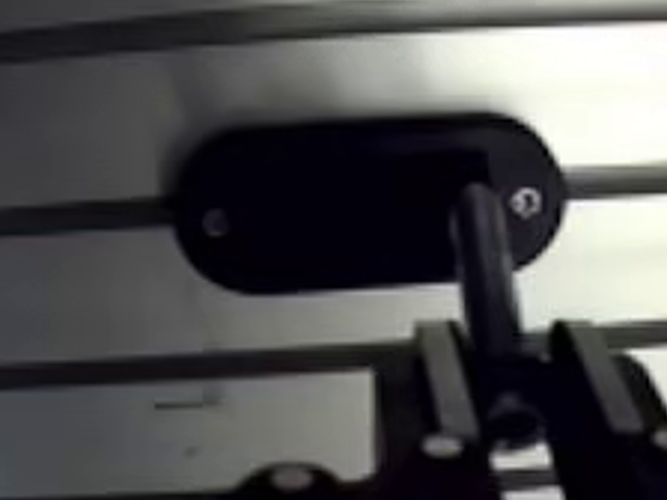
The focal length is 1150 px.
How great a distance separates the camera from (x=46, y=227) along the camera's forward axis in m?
0.313

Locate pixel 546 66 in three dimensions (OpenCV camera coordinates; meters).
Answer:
(0.056, -0.048, 0.295)

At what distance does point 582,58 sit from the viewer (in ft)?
0.967

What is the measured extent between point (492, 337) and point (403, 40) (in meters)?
0.129

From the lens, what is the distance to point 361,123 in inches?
11.72

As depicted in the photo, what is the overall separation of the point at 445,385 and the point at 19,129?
0.587ft

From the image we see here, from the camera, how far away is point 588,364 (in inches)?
6.35

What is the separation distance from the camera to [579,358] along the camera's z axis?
0.163 metres

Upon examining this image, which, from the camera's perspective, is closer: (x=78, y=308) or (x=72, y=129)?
(x=72, y=129)

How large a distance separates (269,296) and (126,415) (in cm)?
6.0

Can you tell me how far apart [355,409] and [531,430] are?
0.557ft

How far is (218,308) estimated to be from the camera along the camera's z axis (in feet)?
1.057

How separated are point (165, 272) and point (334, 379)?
6.0 cm

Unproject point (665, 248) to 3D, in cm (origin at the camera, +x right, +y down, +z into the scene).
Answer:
(9.6, 0.0, 32.1)

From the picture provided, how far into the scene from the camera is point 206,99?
0.969 ft

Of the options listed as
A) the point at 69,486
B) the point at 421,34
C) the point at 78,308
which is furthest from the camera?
the point at 69,486

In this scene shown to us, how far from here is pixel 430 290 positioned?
1.055 ft

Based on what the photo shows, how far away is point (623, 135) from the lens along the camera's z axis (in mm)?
304

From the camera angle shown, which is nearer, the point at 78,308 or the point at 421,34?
the point at 421,34

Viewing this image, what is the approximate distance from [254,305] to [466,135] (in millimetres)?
78

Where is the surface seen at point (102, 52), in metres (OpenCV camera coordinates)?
(-0.060, -0.051, 0.290)

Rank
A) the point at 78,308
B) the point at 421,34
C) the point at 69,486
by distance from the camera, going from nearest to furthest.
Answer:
the point at 421,34 → the point at 78,308 → the point at 69,486
